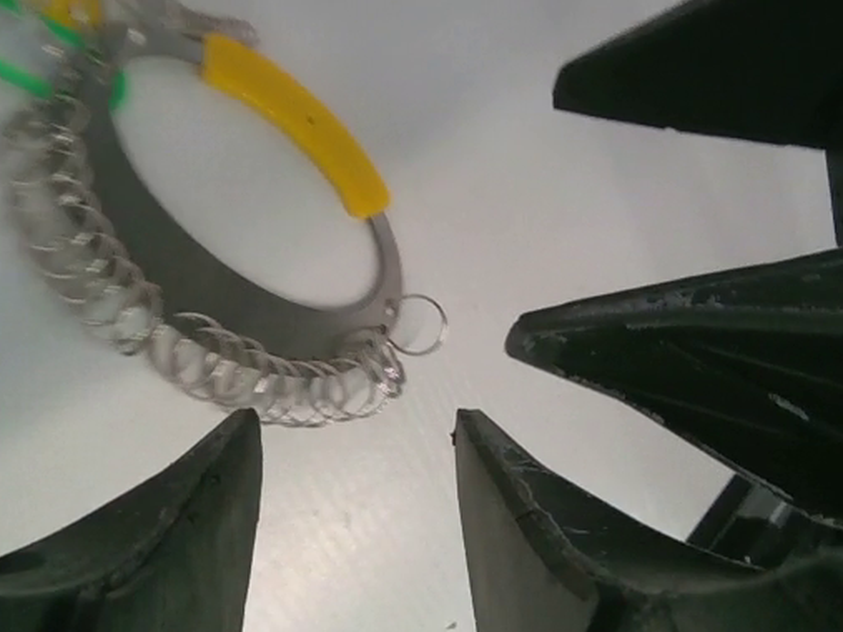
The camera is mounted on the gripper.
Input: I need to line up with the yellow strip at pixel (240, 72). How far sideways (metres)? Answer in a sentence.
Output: Relative to the jaws, the side-to-side position of the yellow strip at pixel (240, 72) is 0.038m left.
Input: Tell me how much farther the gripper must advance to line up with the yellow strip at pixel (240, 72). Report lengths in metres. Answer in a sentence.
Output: For the fingertips to be even with the yellow strip at pixel (240, 72), the arm must advance 0.131m.
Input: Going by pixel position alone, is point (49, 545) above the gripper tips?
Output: No.
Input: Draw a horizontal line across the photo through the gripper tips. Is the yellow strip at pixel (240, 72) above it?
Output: Yes.
